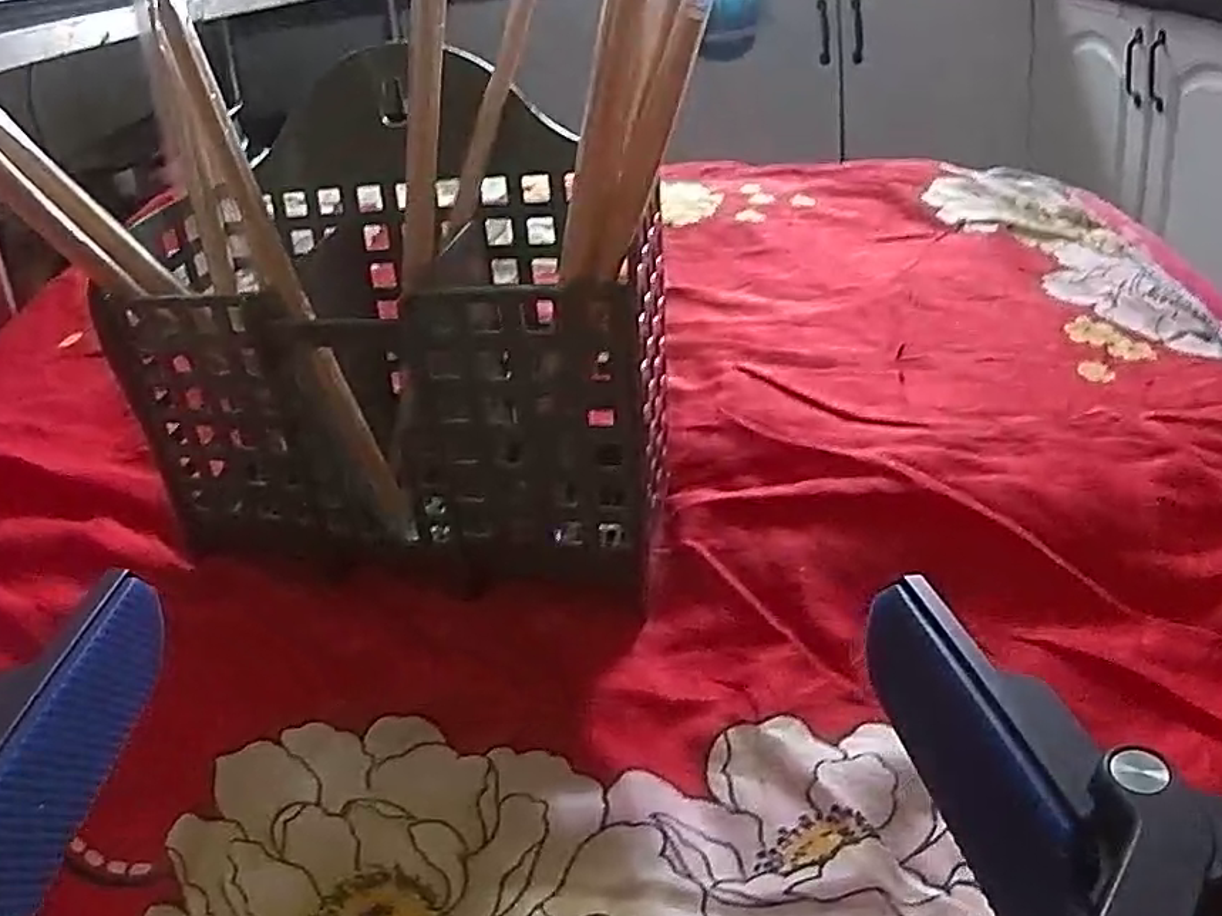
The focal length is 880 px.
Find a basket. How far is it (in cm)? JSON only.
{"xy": [509, 393], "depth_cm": 23.8}
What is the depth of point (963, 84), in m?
1.478
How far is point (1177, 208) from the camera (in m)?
1.006
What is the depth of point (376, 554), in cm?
28.3
